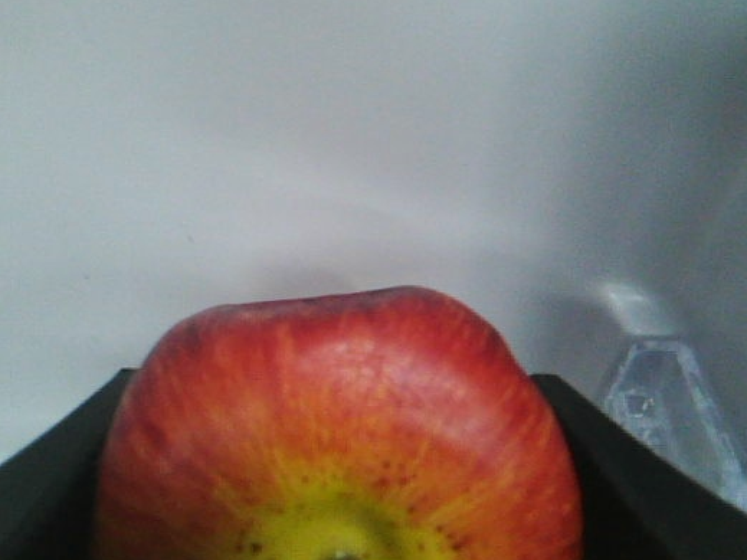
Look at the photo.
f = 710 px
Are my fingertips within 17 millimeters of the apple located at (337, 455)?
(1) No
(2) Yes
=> 1
